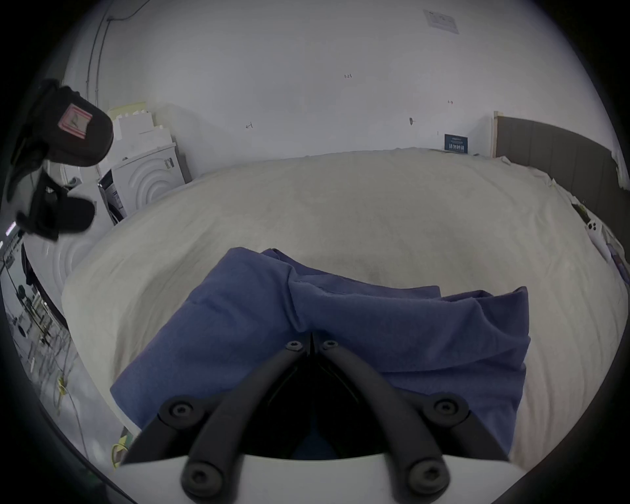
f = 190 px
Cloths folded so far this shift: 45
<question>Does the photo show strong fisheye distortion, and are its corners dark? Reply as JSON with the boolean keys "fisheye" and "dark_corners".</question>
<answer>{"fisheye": true, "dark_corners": true}</answer>
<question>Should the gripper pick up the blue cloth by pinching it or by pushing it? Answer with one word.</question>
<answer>Pinching</answer>
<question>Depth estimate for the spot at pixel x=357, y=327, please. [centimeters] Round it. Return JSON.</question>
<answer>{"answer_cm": 10}</answer>
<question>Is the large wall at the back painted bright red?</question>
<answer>No, it's whitish.</answer>
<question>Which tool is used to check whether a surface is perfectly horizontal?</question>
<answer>A spirit level</answer>
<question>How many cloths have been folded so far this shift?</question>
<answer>So far, 45 cloths have been folded this shift.</answer>
